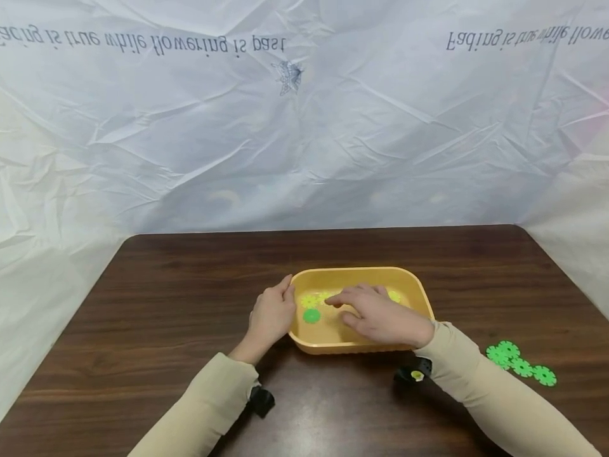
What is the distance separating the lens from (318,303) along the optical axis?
566 mm

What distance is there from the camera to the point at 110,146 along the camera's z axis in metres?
0.545

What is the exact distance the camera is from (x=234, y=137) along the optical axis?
51.4cm

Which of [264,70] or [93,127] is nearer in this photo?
[264,70]

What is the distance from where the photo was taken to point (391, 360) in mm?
469

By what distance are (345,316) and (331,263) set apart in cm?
21.6

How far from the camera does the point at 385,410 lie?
0.422 metres

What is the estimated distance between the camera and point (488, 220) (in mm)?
725

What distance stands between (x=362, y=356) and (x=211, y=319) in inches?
11.01

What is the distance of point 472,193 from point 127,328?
762 millimetres

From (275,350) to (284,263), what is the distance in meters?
0.205

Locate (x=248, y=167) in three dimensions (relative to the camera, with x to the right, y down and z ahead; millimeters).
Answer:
(-108, -131, 576)

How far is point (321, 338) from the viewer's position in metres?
0.508

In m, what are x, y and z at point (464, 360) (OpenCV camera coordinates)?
(0.190, 0.174, 0.336)

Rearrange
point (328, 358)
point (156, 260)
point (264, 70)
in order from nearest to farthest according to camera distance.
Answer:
point (264, 70) → point (328, 358) → point (156, 260)

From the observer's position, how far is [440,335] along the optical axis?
349 mm

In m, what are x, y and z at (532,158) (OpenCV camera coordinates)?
(0.462, -0.158, 0.560)

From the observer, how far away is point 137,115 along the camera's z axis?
1.605 feet

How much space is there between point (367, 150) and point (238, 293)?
0.396 metres

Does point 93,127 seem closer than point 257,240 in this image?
Yes

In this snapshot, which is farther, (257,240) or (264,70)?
(257,240)

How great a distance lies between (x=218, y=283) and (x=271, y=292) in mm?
187

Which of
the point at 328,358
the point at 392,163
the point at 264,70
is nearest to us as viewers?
the point at 264,70
